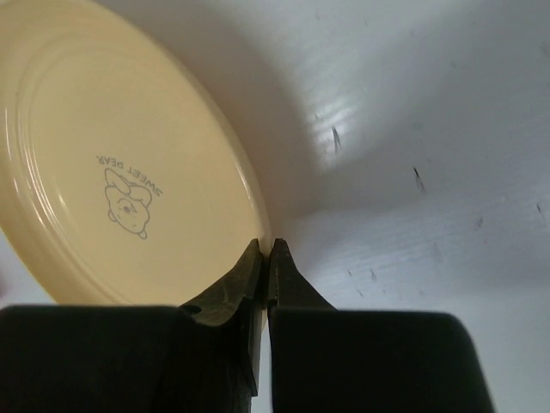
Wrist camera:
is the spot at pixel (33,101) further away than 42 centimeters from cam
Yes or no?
No
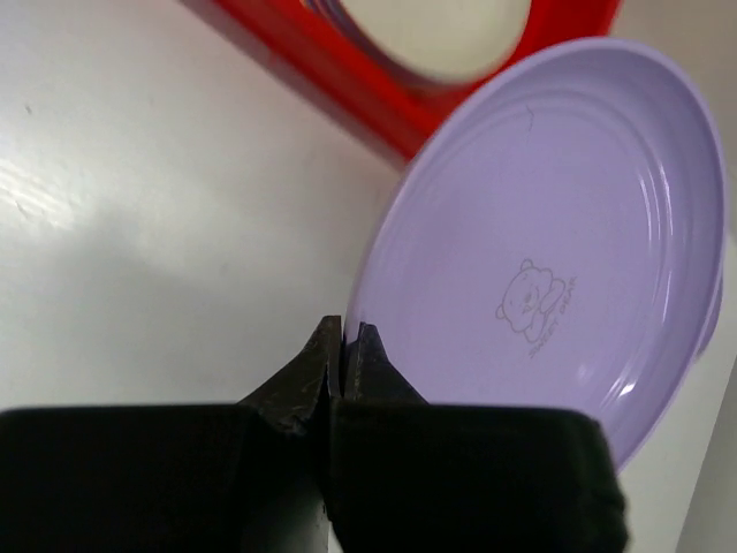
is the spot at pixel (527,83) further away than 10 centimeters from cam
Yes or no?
Yes
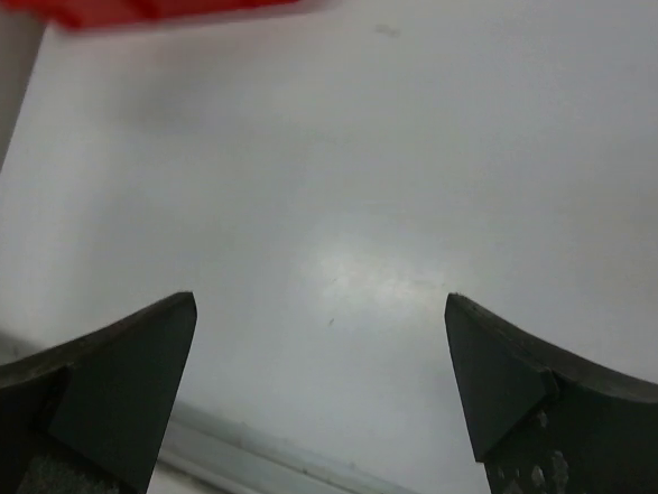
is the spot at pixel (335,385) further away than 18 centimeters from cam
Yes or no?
Yes
